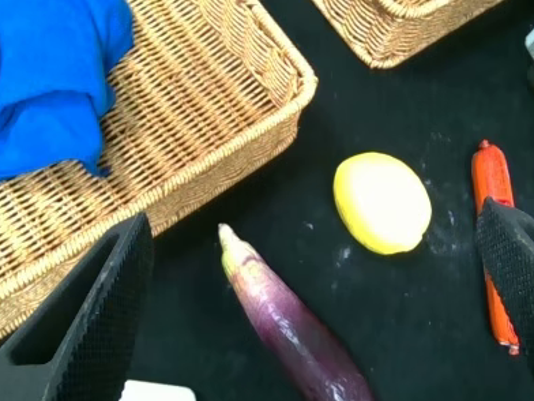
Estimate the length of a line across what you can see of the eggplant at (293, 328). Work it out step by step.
True size ≈ 3.6 cm
Opposite edges: (269, 348), (311, 314)
Size in the image = √((311 - 269)² + (348 - 314)²) = 54 px
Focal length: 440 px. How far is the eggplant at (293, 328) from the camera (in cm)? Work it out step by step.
Distance from the camera = focal length × true size / size in the image = 440 × 3.6 / 54 = 29.3 cm
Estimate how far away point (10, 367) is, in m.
0.071
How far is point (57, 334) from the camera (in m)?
0.082
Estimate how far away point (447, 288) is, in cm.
35.6
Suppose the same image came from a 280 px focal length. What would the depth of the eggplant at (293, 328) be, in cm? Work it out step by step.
Distance from the camera = focal length × true size / size in the image = 280 × 3.6 / 54 = 18.7 cm
